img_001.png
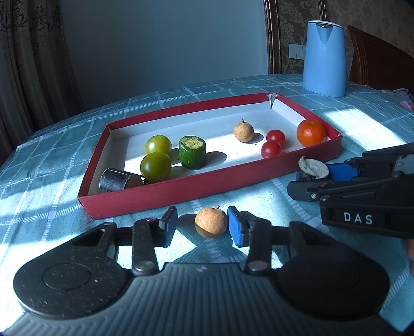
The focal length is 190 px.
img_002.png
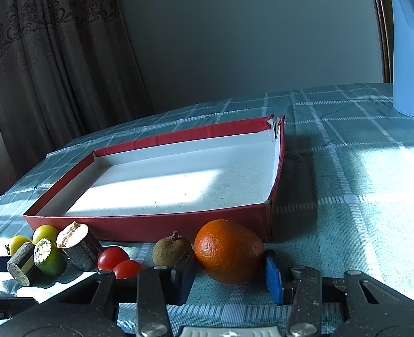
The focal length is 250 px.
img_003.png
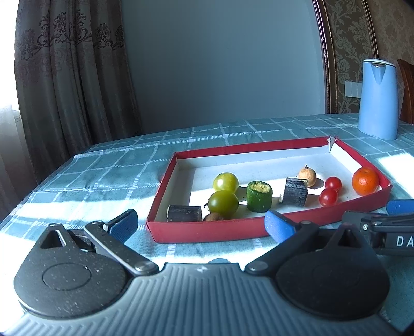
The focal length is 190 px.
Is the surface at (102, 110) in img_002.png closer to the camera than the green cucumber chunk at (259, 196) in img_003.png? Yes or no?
no
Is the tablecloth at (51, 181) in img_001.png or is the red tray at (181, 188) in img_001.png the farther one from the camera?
the tablecloth
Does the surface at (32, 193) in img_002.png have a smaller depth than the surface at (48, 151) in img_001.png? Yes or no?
no
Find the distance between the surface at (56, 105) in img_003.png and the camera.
~26 in
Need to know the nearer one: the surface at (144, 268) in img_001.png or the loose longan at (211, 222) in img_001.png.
the surface at (144, 268) in img_001.png
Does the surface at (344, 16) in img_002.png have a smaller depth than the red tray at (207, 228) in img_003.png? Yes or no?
no
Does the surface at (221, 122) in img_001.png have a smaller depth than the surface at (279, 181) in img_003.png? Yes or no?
no
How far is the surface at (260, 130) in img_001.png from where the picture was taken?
~11 in
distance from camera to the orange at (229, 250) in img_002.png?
~5 in
